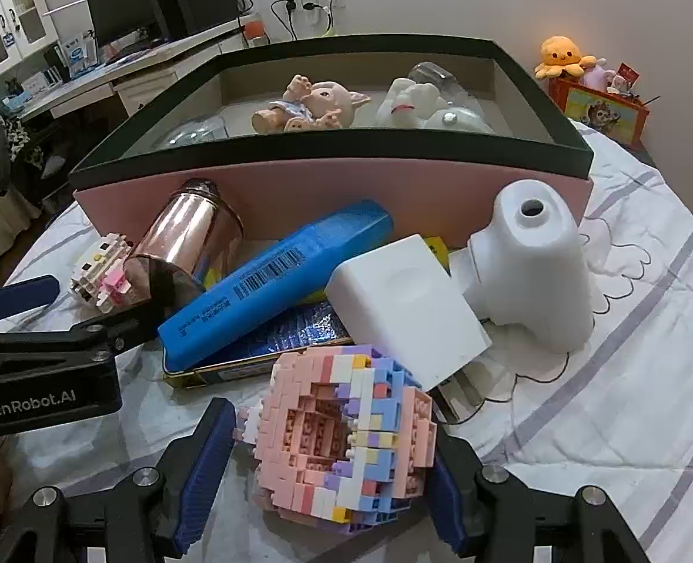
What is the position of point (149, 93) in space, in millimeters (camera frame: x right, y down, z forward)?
(-631, -647, 958)

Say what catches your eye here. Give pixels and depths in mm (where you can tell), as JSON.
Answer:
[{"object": "white charger", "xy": [407, 307], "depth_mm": 115}, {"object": "doll", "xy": [312, 107], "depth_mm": 216}, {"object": "blue case", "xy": [277, 271], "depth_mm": 132}, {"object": "blue patterned tin", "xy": [277, 342], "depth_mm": 130}, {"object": "pastel brick donut", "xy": [342, 442]}, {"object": "white toy", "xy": [407, 101], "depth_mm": 176}]

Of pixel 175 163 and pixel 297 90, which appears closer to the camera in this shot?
pixel 175 163

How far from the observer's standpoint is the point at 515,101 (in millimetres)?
217

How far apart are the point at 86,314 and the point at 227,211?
10.2 cm

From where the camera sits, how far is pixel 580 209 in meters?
0.137

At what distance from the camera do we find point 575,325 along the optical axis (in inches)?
4.56

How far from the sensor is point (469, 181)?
5.57 inches

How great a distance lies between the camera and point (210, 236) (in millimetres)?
150

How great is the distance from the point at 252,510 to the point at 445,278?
0.103m

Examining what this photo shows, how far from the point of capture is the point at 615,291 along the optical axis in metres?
0.140

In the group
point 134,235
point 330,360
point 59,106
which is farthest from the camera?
point 59,106

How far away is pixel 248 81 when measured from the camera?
1.084 feet

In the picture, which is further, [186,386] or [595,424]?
[186,386]

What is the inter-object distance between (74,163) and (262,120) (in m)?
1.814

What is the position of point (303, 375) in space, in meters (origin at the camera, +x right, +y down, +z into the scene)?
(-0.012, 0.026, 0.097)

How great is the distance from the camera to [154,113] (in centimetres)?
24.0

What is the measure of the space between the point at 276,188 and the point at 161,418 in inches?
4.40
